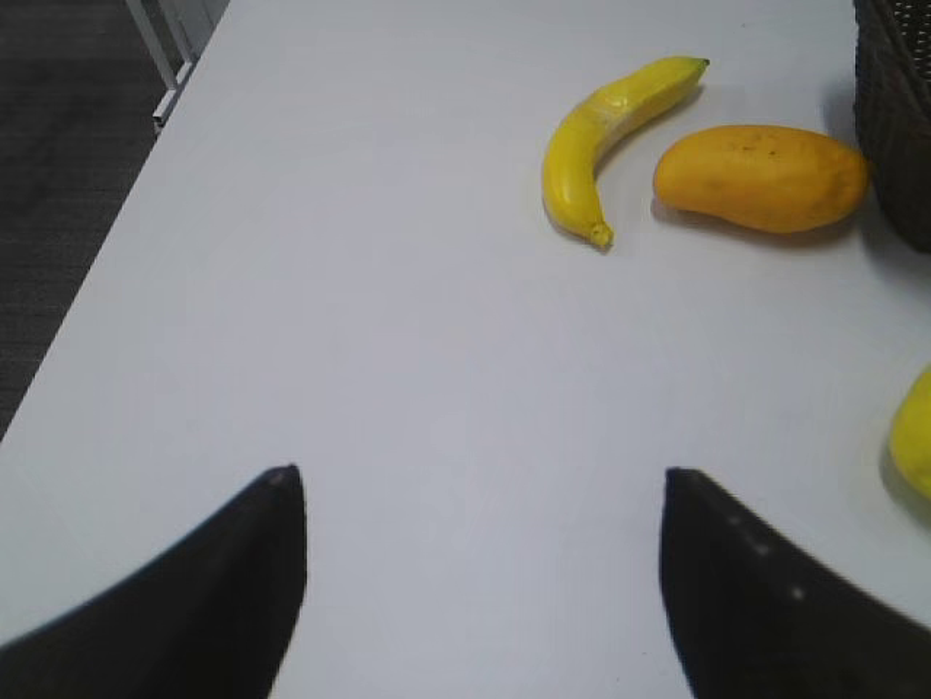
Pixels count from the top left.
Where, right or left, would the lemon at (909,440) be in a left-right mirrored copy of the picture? left
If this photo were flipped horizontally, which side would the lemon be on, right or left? left
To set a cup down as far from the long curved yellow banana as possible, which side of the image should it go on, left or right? left
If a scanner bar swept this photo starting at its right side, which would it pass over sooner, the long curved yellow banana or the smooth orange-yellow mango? the smooth orange-yellow mango
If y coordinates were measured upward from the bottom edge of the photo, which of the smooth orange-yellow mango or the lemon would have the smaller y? the lemon
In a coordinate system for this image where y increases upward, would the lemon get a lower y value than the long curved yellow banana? yes
